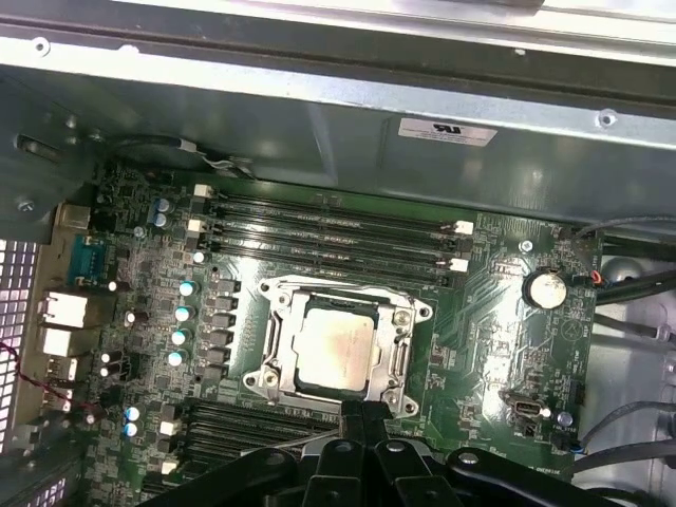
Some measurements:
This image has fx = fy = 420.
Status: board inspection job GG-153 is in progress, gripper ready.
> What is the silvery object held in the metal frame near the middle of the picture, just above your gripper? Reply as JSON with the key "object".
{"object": "cpu"}
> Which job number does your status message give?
GG-153
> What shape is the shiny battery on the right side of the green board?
Round, like a coin
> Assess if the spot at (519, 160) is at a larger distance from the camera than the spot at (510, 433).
Nope
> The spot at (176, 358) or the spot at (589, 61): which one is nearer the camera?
The spot at (589, 61)
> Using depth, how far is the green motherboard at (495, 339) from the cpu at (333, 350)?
10 cm
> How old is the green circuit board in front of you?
I can't tell its age from a photo.
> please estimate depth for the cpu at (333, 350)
24 cm
